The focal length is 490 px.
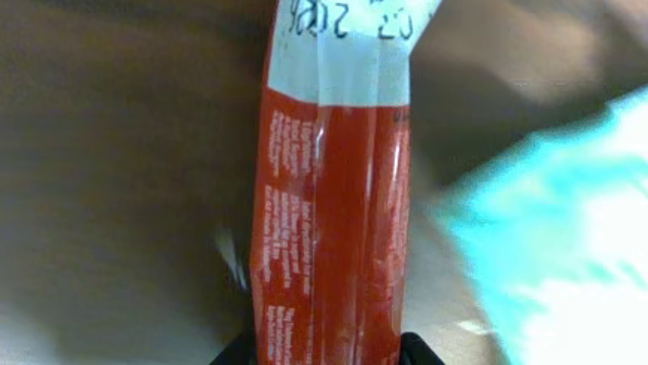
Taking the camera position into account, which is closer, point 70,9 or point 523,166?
point 70,9

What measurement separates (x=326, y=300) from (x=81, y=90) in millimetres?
48

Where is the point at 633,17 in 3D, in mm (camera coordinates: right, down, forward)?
(59, -31, 91)

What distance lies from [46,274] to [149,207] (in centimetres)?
2.1

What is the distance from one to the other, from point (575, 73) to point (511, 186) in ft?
0.08

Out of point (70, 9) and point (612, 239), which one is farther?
point (612, 239)

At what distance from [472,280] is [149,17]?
8.0cm

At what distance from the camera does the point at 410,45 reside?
0.234 ft

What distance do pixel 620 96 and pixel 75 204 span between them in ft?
0.34

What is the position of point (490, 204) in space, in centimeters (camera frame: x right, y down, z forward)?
(3.4, 0.5, 9.8)

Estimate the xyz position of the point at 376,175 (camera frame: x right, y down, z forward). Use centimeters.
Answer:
(0.8, -0.1, 7.0)

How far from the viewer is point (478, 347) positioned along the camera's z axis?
4.37 inches

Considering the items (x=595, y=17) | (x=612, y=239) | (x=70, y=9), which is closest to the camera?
(x=70, y=9)

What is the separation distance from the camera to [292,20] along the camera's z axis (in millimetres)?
68

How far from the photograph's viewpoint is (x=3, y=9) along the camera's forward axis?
66 millimetres

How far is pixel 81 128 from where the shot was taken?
0.241ft

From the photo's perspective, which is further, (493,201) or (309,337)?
(493,201)

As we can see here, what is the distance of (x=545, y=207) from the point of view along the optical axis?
0.10 meters

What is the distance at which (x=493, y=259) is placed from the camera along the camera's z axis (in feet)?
0.34

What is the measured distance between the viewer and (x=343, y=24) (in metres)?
0.07

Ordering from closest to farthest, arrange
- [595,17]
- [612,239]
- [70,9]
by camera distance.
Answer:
[70,9]
[595,17]
[612,239]

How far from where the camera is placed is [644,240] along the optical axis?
0.368 ft
